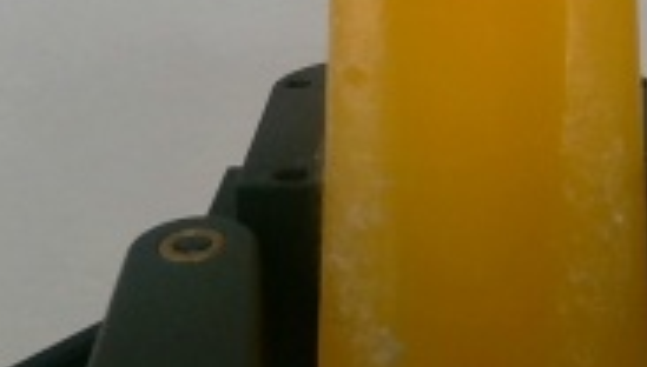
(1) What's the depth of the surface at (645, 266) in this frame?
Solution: ~7.4 cm
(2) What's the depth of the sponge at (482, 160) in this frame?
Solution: ~7.6 cm
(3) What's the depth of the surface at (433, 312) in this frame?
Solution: ~7.4 cm
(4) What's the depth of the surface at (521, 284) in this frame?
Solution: ~7.4 cm
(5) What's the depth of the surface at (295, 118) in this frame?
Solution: ~10.0 cm
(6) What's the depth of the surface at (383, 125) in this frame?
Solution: ~7.8 cm
